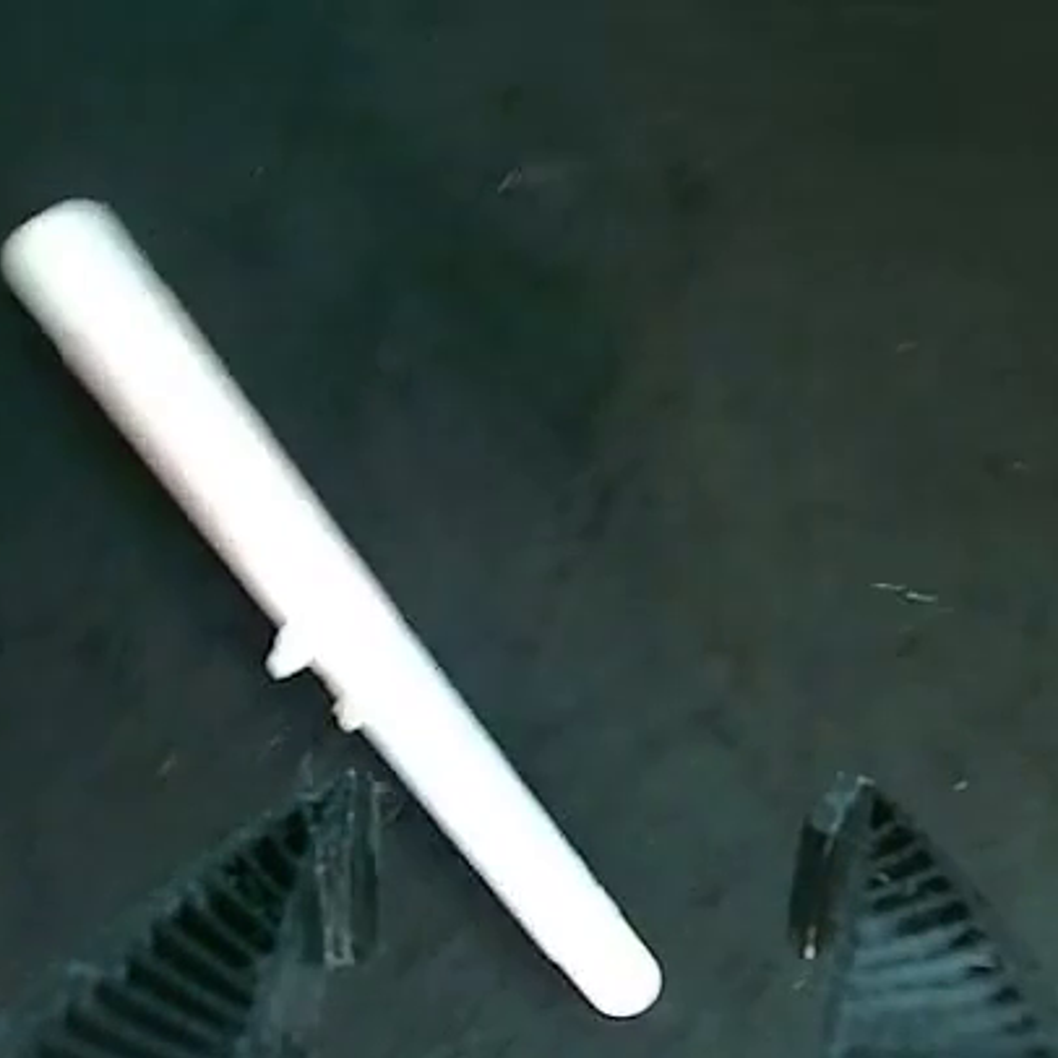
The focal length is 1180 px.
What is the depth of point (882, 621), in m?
0.218
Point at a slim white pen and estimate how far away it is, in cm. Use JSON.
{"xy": [308, 587], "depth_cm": 17.9}
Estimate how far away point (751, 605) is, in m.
0.209
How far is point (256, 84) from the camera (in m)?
0.181
